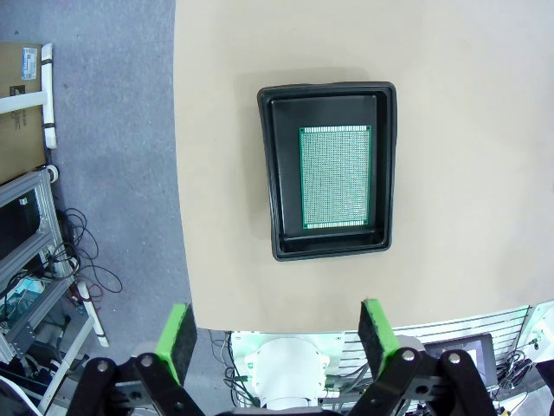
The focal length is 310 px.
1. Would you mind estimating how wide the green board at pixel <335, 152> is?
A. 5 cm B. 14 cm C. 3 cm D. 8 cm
D.
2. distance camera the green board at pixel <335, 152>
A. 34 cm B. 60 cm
A.
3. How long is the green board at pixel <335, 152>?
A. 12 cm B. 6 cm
A.
